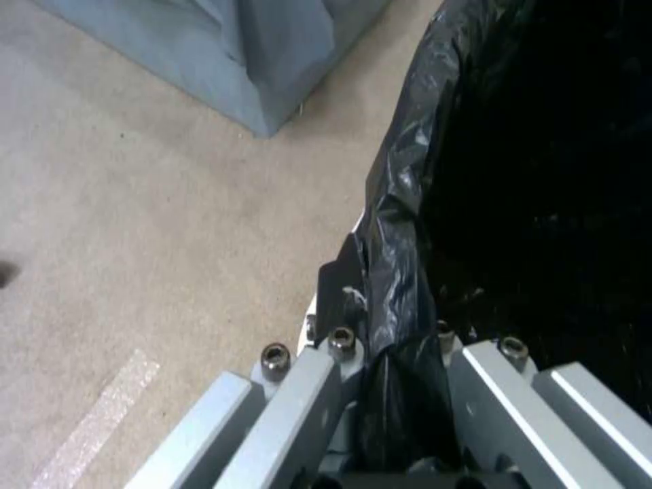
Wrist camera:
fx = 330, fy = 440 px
Which is at a greater distance from the camera, the spot at pixel column 157, row 48 or the spot at pixel column 278, row 280?
1. the spot at pixel column 278, row 280 2. the spot at pixel column 157, row 48
Answer: 2. the spot at pixel column 157, row 48
Would you say the spot at pixel column 85, row 177 is behind the spot at pixel column 168, row 396, depth-wise, from the camera's view?
1. Yes 2. No
Answer: 1. Yes
Estimate the extra distance from the camera to the spot at pixel column 128, row 83 compared with the spot at pixel column 24, row 439.
1. 328 millimetres 2. 626 millimetres
Answer: 1. 328 millimetres
How far does the camera sit from the spot at pixel column 43, row 357?
1. 282 millimetres 2. 462 millimetres
Answer: 2. 462 millimetres
